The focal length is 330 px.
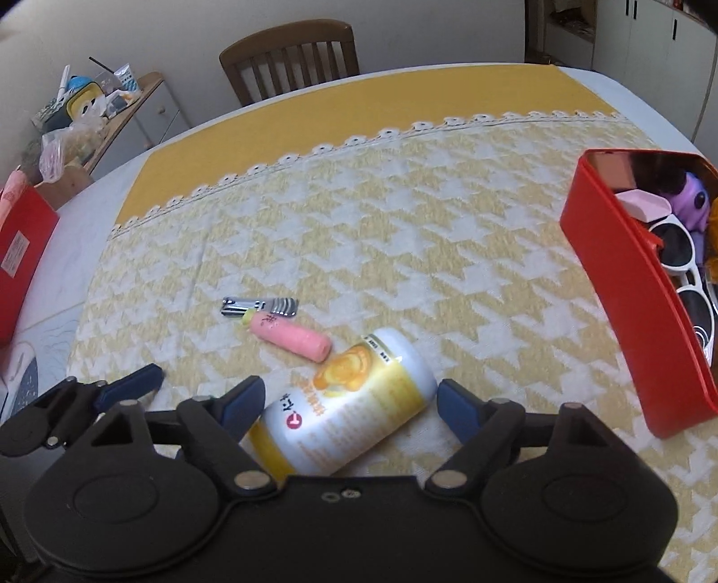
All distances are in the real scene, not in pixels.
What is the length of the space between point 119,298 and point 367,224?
0.818ft

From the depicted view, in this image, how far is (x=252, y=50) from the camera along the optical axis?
0.773 m

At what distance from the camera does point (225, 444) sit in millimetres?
68

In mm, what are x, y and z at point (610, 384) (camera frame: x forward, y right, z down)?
(152, 155, 47)

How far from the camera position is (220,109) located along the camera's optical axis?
971mm

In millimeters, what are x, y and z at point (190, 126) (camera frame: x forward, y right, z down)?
(980, -582, -647)

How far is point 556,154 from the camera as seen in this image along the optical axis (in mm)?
254

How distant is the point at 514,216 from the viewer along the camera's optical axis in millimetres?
227

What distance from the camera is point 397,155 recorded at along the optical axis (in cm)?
28.7

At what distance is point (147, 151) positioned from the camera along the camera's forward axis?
0.453 meters

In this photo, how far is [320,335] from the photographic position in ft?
0.640

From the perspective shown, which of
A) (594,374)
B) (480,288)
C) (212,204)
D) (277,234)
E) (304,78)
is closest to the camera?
(594,374)

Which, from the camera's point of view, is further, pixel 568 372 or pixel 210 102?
pixel 210 102

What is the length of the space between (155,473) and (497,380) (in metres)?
0.171

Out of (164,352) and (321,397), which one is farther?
(164,352)

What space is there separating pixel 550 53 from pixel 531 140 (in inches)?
115.54

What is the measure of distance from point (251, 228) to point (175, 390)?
5.82 inches

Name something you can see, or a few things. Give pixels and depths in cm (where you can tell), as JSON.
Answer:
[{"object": "nail clipper", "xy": [260, 306], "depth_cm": 22.5}, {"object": "wooden chair", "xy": [292, 50], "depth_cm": 79.9}, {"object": "cluttered side cabinet", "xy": [90, 103]}, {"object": "red carton", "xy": [18, 251]}, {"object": "pink tube", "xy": [292, 337], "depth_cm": 19.6}, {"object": "red box", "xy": [628, 314], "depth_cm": 14.8}]
